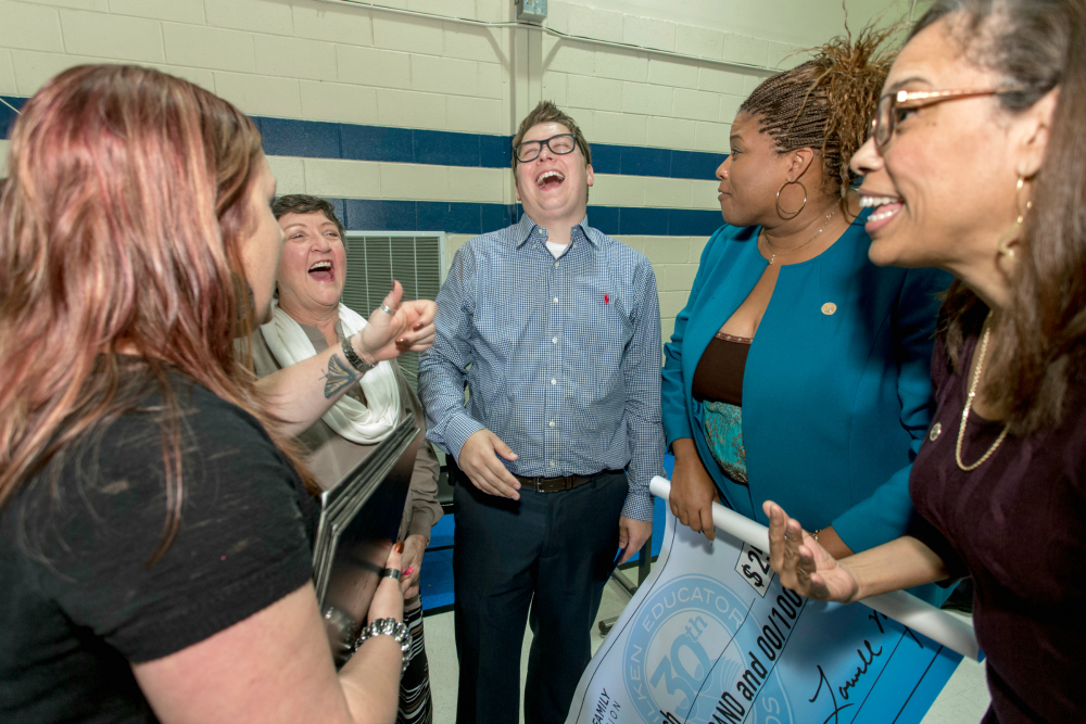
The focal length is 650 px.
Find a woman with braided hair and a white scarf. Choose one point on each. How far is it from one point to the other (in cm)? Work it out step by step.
Woman with braided hair: at (802, 325), depth ≈ 121.2 cm
White scarf: at (346, 406), depth ≈ 147.9 cm
Gap across the image ≈ 94.0 cm
Depth gap = 147.9 - 121.2 = 26.7 cm
Total distance = √(gap across the image² + depth gap²) = √(94.0² + 26.7²) = 97.7 cm
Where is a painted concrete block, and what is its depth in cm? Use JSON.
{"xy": [112, 36], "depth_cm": 228.8}
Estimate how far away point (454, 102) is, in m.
2.77
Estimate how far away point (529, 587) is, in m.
1.60
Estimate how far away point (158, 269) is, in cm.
67.5
